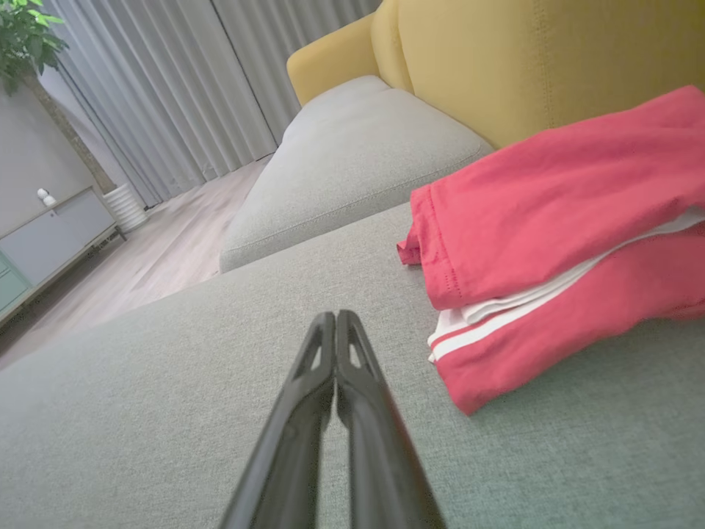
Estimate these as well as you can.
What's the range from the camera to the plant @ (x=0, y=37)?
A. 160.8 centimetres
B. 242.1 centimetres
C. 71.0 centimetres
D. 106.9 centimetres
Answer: B. 242.1 centimetres
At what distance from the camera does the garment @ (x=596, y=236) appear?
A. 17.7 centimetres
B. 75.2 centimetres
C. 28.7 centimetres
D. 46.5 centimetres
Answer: A. 17.7 centimetres
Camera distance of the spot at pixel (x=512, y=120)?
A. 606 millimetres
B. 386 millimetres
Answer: A. 606 millimetres
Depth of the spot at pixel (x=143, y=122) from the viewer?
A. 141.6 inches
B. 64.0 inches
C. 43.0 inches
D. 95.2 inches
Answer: A. 141.6 inches
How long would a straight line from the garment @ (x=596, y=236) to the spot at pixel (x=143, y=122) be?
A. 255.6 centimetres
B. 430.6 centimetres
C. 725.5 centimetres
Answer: B. 430.6 centimetres
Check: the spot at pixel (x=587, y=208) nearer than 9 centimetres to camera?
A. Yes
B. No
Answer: B. No
